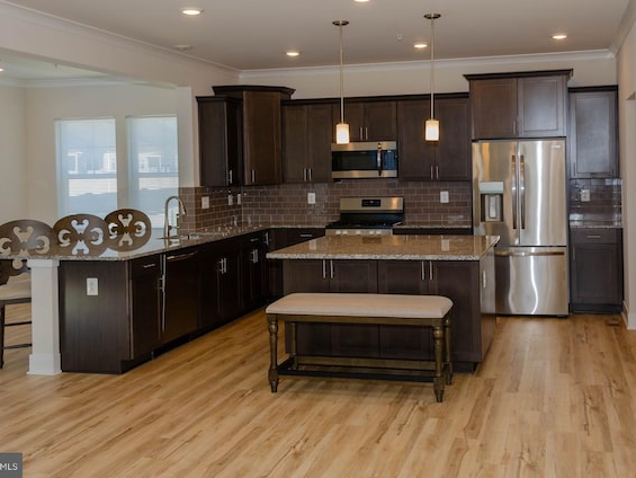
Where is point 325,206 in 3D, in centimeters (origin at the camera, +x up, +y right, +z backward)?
(38, 9, -965)

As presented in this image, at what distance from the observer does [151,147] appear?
33.6ft

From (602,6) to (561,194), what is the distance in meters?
2.25

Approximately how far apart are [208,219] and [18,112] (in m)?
3.26

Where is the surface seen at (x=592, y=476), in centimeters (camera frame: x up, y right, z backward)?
(-111, 129, -386)

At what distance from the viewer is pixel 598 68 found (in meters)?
8.73

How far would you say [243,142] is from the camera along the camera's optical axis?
8965 mm

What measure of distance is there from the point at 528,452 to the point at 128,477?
2.01 m

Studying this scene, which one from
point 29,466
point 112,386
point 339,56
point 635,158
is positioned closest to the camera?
point 29,466

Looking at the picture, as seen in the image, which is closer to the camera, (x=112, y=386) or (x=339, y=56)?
(x=112, y=386)

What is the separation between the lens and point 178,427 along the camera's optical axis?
187 inches

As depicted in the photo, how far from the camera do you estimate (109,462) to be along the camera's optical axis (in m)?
4.17

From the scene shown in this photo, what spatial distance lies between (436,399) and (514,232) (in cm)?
343

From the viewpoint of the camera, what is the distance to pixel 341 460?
13.7 ft

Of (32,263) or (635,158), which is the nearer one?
(32,263)

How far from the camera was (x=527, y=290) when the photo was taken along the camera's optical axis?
821cm

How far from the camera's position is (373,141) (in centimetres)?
903

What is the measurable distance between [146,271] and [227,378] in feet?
3.45

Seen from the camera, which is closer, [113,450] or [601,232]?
[113,450]

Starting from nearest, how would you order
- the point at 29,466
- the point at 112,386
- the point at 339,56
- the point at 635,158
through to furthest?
the point at 29,466 < the point at 112,386 < the point at 635,158 < the point at 339,56

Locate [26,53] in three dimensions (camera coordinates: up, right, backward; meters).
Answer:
(1.36, -2.14, -5.98)

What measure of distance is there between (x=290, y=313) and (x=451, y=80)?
4.69 meters

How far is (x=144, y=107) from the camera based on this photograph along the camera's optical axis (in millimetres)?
10131
